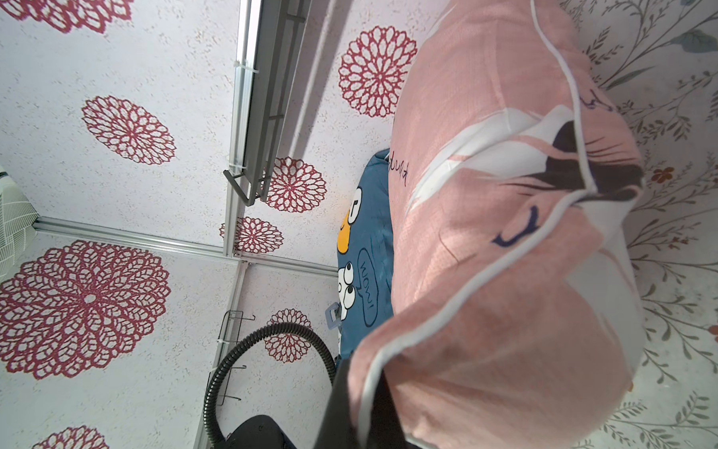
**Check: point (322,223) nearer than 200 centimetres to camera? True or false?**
True.

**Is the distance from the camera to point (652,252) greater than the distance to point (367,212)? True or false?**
False.

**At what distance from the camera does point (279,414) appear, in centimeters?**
Approx. 80.1 centimetres.

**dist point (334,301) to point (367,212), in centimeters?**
Approx. 53.5 centimetres.

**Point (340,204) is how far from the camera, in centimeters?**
Approx. 86.6 centimetres.

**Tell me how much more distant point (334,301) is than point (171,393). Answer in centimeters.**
Approx. 33.9 centimetres.

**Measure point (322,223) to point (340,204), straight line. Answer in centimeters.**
Approx. 11.2 centimetres.

